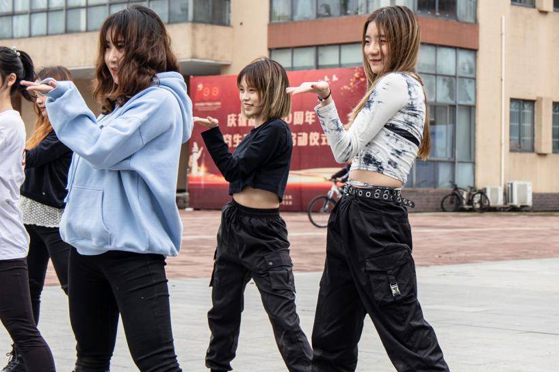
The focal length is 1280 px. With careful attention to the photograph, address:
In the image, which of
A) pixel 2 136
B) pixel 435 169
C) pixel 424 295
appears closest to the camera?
pixel 2 136

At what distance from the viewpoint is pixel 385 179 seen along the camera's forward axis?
4.83 meters

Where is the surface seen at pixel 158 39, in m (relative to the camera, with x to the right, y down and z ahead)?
(-0.44, -0.53, 4.66)

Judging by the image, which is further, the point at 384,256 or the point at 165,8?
the point at 165,8

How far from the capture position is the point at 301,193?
32.6 metres

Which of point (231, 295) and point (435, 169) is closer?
point (231, 295)

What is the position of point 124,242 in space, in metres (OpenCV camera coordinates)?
(-0.54, 0.20, 4.48)

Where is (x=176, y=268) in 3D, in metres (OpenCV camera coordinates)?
(-1.24, 0.99, 15.54)

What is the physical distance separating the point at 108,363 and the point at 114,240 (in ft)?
2.11

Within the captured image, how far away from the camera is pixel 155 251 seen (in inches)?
180

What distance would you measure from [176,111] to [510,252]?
1485 centimetres

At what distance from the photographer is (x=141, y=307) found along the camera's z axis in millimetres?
4560

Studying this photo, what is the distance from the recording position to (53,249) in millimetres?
6790

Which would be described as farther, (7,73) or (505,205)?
(505,205)

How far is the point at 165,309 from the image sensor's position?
15.1 feet

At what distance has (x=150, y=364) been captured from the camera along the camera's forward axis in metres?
4.58

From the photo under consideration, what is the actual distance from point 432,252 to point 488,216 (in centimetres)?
1480

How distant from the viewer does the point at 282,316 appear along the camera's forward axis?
6.27 metres

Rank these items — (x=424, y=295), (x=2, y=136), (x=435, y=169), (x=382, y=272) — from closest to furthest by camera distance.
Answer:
1. (x=382, y=272)
2. (x=2, y=136)
3. (x=424, y=295)
4. (x=435, y=169)

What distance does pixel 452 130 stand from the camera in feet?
117

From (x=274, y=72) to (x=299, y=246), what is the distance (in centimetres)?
1382

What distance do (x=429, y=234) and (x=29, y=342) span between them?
18.6 metres

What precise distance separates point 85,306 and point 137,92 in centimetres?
82
